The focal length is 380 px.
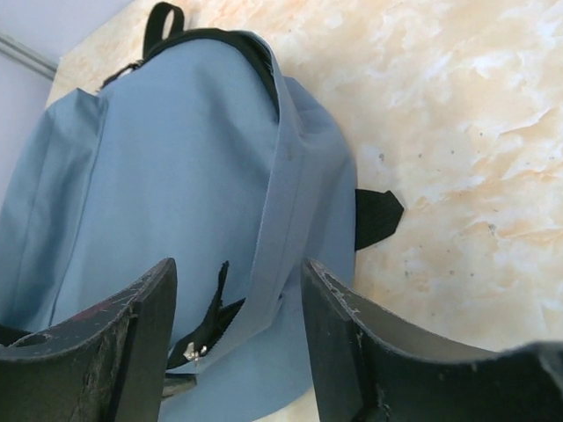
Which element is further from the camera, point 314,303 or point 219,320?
point 219,320

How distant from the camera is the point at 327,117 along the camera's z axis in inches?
9.83

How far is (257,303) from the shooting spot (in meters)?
0.176

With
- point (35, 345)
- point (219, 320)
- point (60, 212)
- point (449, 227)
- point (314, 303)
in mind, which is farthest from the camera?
point (60, 212)

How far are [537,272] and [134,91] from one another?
0.953ft

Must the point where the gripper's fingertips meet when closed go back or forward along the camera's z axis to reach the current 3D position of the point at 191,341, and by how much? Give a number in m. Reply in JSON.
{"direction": "forward", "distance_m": 0.033}

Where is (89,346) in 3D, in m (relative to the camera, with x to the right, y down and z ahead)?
(-0.035, 0.025, 0.065)

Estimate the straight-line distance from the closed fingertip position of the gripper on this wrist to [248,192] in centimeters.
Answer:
9.3

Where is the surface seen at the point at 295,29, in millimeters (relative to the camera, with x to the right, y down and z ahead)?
(12, -174, 367)

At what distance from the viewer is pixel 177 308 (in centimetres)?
21.8

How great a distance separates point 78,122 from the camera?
0.297 m

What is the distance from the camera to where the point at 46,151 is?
28.7 centimetres

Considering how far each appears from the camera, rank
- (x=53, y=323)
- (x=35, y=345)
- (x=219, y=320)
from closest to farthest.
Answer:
(x=35, y=345) → (x=219, y=320) → (x=53, y=323)

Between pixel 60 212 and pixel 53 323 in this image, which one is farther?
pixel 60 212

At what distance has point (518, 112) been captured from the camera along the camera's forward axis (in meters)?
0.229

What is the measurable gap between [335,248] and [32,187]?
230mm

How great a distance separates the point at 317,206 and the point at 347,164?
49 mm

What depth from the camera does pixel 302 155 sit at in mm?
196

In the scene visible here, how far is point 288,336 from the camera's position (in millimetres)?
231

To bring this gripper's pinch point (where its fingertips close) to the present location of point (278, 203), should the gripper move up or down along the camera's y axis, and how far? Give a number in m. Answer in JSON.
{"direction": "up", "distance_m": 0.025}

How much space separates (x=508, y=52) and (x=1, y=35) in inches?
35.86

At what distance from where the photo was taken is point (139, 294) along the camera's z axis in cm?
10.1

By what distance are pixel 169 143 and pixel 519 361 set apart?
0.809ft

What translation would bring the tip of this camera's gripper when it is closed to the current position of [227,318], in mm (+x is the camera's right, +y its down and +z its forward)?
(-10, 31, 36)

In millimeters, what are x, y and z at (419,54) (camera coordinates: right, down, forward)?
(97, -111, 279)

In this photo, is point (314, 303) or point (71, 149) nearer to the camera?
point (314, 303)

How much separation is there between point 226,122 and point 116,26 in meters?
0.548
